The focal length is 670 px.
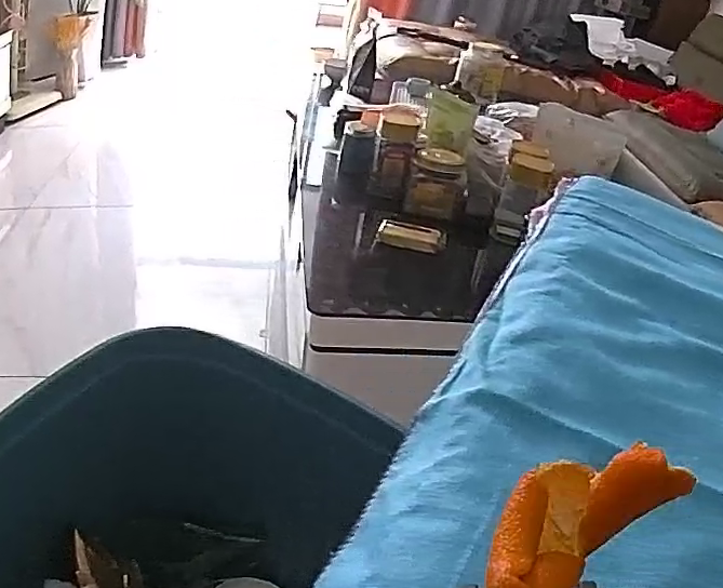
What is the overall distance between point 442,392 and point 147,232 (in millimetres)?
1733

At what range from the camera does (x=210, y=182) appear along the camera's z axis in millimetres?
2162

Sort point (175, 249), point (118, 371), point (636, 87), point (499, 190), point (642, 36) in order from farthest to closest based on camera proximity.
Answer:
point (642, 36), point (636, 87), point (175, 249), point (499, 190), point (118, 371)

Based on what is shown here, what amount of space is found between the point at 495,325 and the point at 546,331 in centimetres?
2.3

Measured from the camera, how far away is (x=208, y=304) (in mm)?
1565

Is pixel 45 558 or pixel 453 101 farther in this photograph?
pixel 453 101

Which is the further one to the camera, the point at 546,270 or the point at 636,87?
the point at 636,87

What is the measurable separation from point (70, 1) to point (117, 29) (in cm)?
47.0

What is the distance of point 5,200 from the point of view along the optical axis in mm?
1929

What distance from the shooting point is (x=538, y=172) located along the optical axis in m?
1.011

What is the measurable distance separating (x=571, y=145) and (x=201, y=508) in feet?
3.173

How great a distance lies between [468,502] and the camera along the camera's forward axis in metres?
0.181

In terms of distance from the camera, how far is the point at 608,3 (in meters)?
3.233

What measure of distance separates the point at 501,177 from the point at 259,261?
863mm

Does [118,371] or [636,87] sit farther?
[636,87]

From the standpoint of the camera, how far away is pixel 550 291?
29.2 centimetres

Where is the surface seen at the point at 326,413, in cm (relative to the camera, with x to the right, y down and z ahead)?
(-1.6, 5.3, 30.0)

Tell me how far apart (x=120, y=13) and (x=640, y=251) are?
11.357 ft

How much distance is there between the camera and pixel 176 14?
11.723ft

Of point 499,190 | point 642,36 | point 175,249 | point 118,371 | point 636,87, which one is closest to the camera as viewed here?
point 118,371

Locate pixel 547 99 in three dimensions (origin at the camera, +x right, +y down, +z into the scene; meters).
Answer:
(0.639, -0.731, 2.318)

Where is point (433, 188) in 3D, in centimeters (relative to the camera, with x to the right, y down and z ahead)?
(11.2, -17.3, 107.9)

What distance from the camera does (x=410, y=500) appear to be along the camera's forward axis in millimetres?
185
